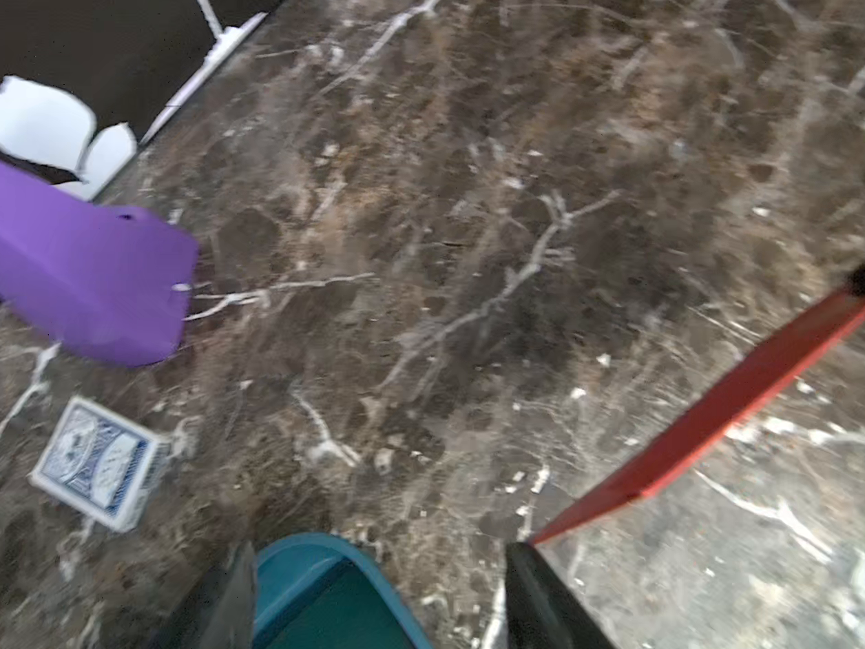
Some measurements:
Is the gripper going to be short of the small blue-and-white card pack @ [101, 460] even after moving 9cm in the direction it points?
yes

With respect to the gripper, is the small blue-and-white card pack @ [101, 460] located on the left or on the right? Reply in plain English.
Left, that's it.

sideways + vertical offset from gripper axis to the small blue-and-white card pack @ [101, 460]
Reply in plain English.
Go 20.0cm to the left and 17.0cm down.

